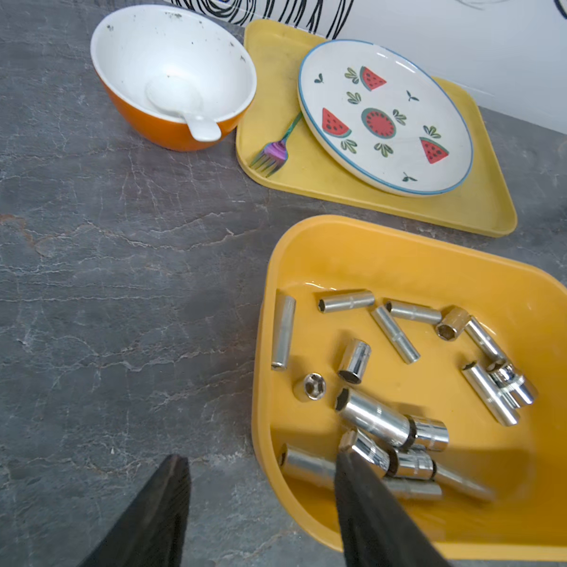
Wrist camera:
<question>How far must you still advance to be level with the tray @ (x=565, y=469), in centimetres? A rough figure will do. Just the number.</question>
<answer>8</answer>
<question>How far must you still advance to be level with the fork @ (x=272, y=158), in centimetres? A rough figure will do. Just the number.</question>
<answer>24</answer>
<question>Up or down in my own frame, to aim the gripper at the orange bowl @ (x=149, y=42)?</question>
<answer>up</answer>
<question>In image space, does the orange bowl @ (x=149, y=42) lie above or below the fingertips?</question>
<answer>Above.</answer>
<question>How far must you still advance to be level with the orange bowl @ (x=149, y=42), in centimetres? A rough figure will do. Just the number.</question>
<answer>25</answer>
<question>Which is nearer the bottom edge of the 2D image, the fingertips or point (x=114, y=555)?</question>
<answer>Point (x=114, y=555).</answer>
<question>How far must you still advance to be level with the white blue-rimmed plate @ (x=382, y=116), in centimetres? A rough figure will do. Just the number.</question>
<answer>33</answer>
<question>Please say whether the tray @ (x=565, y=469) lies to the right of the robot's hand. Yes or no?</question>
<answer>Yes.</answer>
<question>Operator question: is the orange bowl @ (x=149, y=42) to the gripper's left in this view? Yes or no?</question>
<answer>Yes.</answer>
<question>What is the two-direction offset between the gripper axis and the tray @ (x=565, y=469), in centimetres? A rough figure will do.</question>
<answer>right 21, down 12</answer>
